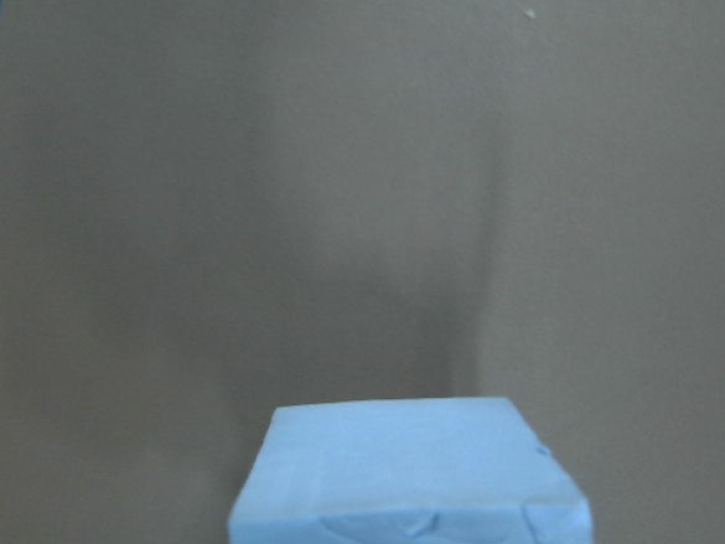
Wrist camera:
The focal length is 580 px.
Q: depth of pixel (3,231)
Tell me briefly.
A: 184mm or so.
Q: How far does pixel (521,190) lie from the point of view of this shot? Answer in a sentence.
A: The depth is 194mm.
Q: Please determine whether pixel (531,465) is closer to the camera than pixel (391,218).
A: yes
Q: Please tell me the depth of pixel (547,8) as seen from the camera. Answer in a sentence.
A: The camera is 194mm from pixel (547,8).
